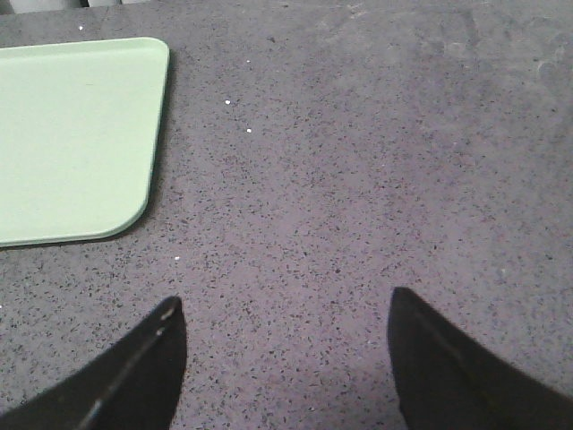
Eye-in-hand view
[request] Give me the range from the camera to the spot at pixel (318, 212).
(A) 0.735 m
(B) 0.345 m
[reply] (B) 0.345 m
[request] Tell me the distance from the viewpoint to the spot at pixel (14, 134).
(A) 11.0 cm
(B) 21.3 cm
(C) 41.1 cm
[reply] (C) 41.1 cm
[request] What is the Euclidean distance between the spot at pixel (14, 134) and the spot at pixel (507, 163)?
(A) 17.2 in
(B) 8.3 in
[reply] (A) 17.2 in
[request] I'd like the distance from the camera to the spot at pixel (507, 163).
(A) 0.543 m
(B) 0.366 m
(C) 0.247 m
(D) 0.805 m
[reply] (B) 0.366 m
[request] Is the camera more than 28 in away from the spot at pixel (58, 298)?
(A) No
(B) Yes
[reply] (A) No
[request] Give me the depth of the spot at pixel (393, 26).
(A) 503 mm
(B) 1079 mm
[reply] (A) 503 mm
